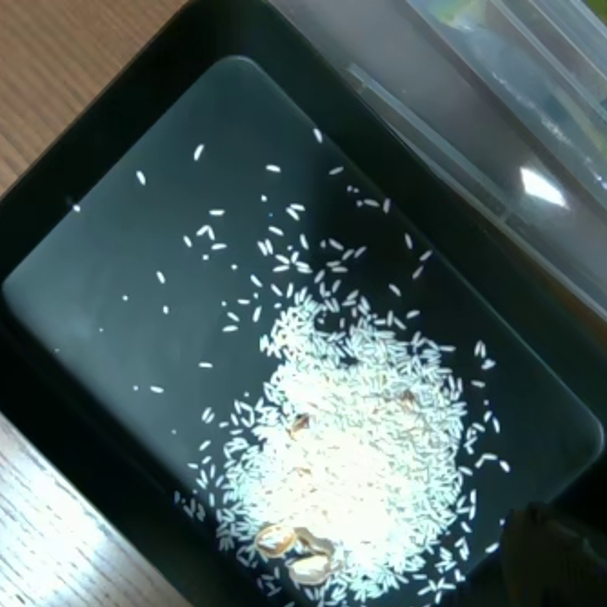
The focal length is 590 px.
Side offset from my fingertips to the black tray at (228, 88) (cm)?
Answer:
0.6 cm left
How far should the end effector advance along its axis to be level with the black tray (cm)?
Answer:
approx. 21.1 cm
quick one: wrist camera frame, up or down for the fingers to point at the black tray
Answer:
up
